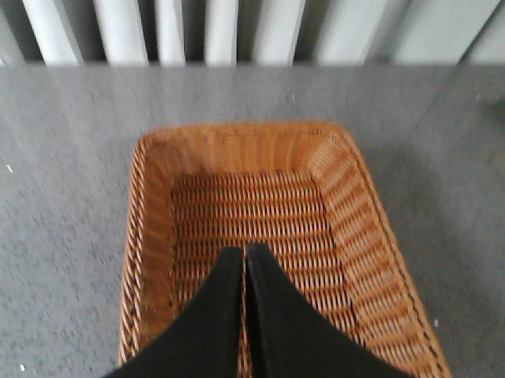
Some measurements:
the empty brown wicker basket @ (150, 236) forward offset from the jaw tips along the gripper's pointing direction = 228 millimetres
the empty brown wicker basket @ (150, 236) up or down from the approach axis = Down
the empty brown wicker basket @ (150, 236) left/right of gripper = Left
